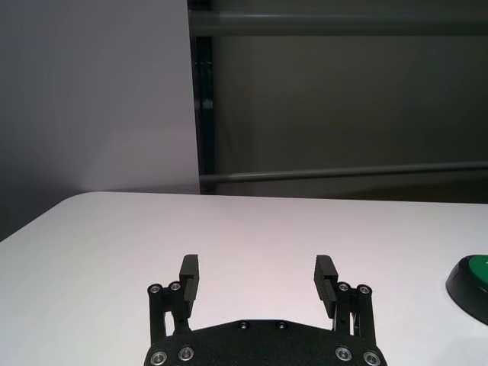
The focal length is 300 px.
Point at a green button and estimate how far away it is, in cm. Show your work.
Location: (472, 278)
Opposite edges: (466, 256), (466, 313)
Span in the image = 313 − 256 = 57 px
True span ≈ 6.0 cm
Depth = focal length × true span / span in the image = 300 × 6.0 / 57 = 31.6 cm
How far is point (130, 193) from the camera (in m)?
0.571
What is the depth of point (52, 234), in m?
0.435
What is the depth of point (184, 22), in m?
0.478
